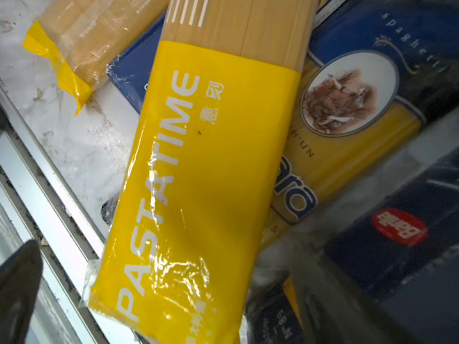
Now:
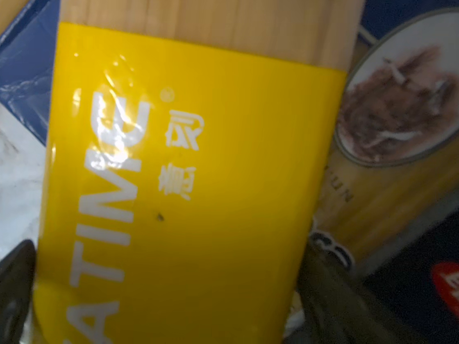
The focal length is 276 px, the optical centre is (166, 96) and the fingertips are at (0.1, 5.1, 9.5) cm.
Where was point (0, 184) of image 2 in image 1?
[96, 145]
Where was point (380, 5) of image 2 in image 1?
[325, 47]
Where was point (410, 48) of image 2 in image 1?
[343, 69]
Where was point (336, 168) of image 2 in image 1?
[303, 135]
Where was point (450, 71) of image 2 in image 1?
[367, 83]
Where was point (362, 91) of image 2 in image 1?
[317, 92]
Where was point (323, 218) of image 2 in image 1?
[296, 166]
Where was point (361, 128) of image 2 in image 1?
[317, 113]
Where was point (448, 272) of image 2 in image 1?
[380, 213]
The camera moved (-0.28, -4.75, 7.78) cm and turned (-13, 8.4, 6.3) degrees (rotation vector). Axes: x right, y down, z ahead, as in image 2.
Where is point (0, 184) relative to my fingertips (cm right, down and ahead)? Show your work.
Same point in image 1: (96, 145)
Lens distortion: small
Without the rotation = (96, 145) rotated by (13, -8.4, -6.3) degrees = (55, 93)
Shift in y = 93 - 184 = -91 px
Pixels from centre = 93 - 96 = -3 px
Depth = (focal length * move down - pixels from centre * move ahead) / shift = (276 * (-4.75) - (-3) * 7.78) / (-91) = (-1311 - (-23.34)) / (-91) = -1287.66 / (-91) = 14.2 cm
Right of the camera: about -8.6 cm
Down from the camera: about 4.2 cm
Offset = (right, down, depth) - fingertips = (-8.6, 4.2, 14.2) - (0.1, 5.1, 9.5) = (-8.7, -0.9, 4.7) cm
Is that point where the fingertips would close? no
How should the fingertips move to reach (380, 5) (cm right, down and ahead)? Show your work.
Same point in image 1: (325, 47)
Lens distortion: small
Without the rotation = (325, 47) rotated by (13, -8.4, -6.3) degrees = (275, -31)
Shift in x = 275 - 380 = -105 px
Pixels from centre = 275 - 166 = 109 px
Depth = (focal length * move right - pixels from centre * move ahead) / shift = (276 * (-0.28) - 109 * 7.78) / (-105) = (-77.28 - 848.02) / (-105) = -925.3 / (-105) = 8.8 cm
Right of the camera: about 6.9 cm
Down from the camera: about -2.7 cm
Offset = (right, down, depth) - fingertips = (6.9, -2.7, 8.8) - (0.1, 5.1, 9.5) = (6.8, -7.8, -0.7) cm
Is that point where the fingertips would close? no
